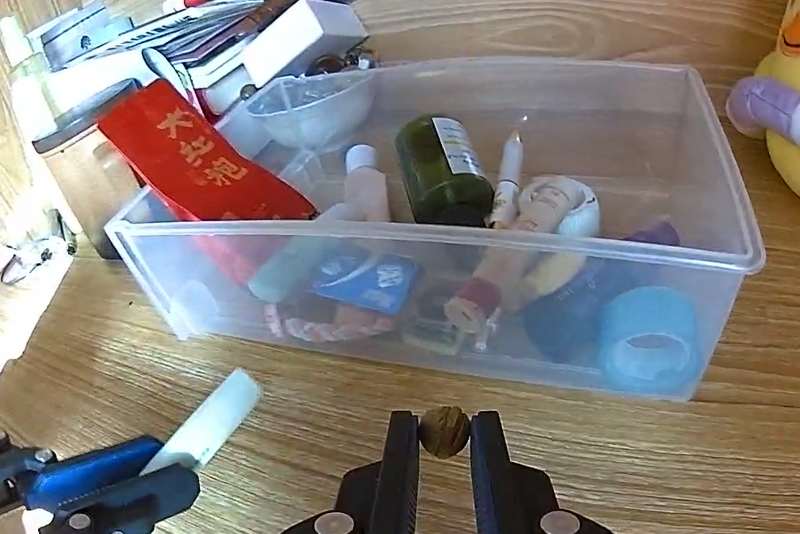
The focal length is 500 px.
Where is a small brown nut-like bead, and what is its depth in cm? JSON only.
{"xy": [444, 427], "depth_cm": 12.6}
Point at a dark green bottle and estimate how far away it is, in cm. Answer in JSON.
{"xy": [448, 190], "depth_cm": 22.5}
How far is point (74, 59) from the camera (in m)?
0.325
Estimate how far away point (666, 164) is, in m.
0.253
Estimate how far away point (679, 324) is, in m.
0.141
